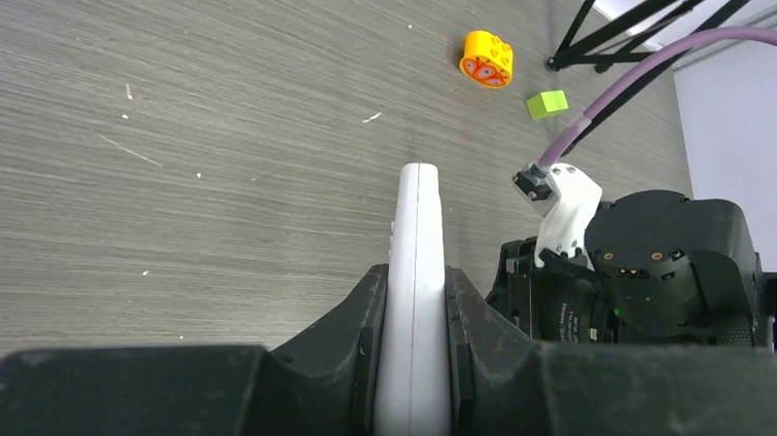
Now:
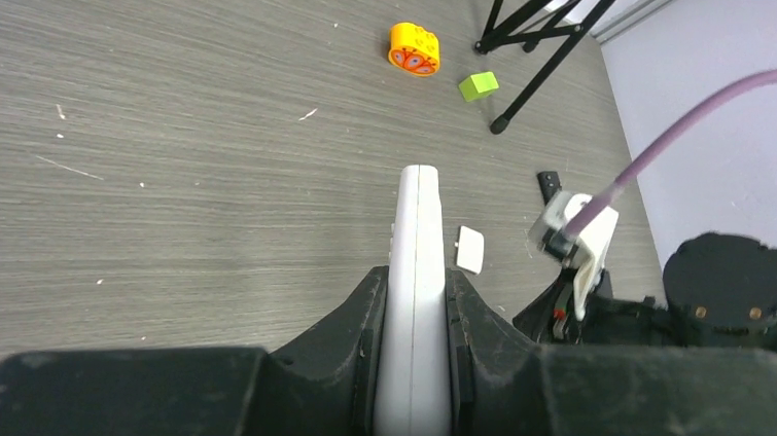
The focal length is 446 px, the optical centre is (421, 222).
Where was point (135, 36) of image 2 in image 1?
[210, 19]
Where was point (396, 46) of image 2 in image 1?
[470, 55]
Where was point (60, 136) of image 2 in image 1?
[125, 116]
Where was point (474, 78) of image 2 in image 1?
[544, 96]
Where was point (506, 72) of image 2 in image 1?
[576, 92]
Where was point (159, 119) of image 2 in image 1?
[223, 108]
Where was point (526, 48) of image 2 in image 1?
[598, 69]
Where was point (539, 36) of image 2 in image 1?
[614, 59]
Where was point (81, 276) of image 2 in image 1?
[128, 265]
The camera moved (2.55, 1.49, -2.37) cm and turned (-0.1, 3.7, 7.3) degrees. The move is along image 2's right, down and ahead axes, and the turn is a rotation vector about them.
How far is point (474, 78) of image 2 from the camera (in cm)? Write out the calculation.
Same point in image 1: (544, 96)
Lens distortion: small
With the camera's turn undone = (544, 96) rotated by (0.1, -3.7, -7.3) degrees = (497, 84)
Shift in x = 497 - 474 = 23 px
Pixels from centre = 497 - 421 = 76 px
Depth = (focal length * move right - pixels from centre * move ahead) / shift = (446 * 2.55 - 76 * (-2.37)) / 23 = (1137.3 - (-180.12)) / 23 = 1317.42 / 23 = 57.3 cm
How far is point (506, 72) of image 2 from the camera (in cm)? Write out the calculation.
Same point in image 1: (576, 92)
Lens distortion: small
With the camera's turn undone = (576, 92) rotated by (0.1, -3.7, -7.3) degrees = (527, 77)
Shift in x = 527 - 506 = 21 px
Pixels from centre = 527 - 421 = 106 px
Depth = (focal length * move right - pixels from centre * move ahead) / shift = (446 * 2.55 - 106 * (-2.37)) / 21 = (1137.3 - (-251.22)) / 21 = 1388.52 / 21 = 66.1 cm
